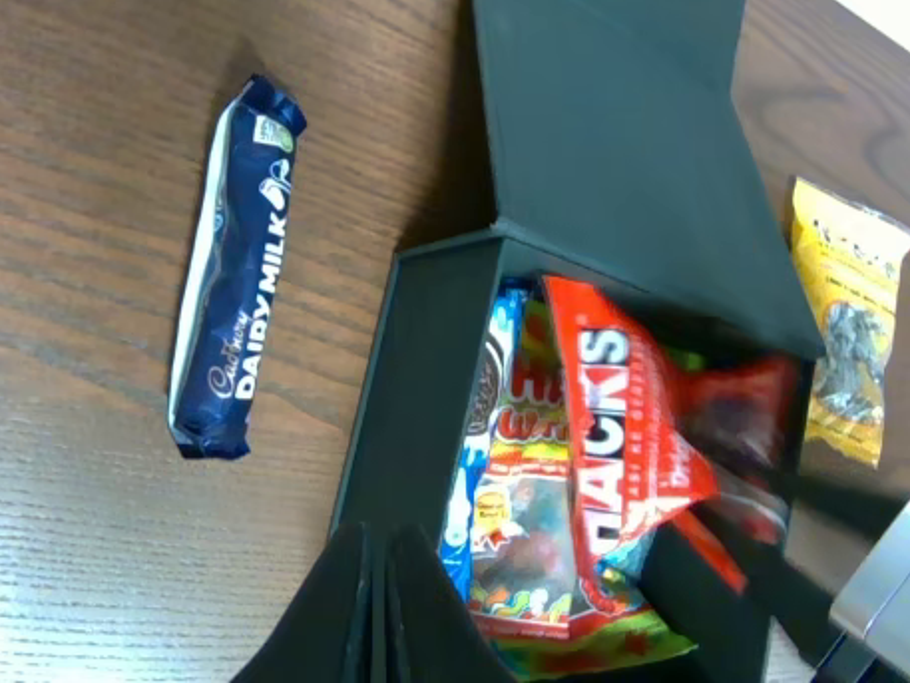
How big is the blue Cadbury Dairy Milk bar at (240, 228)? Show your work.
True size ≈ 14.7 cm
Opposite edges: (200, 457), (267, 83)
Size in pixels = √((267 − 200)² + (457 − 83)²) = 380 px
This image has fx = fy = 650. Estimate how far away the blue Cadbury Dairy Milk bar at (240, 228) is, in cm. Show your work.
Distance from the camera = focal length × true size / size in pixels = 650 × 14.7 / 380 = 25.1 cm
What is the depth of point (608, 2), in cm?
36.1
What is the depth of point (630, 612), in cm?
32.6
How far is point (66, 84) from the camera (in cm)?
24.3
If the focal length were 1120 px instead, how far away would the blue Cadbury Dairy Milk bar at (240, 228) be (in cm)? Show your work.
Distance from the camera = focal length × true size / size in pixels = 1120 × 14.7 / 380 = 43.3 cm
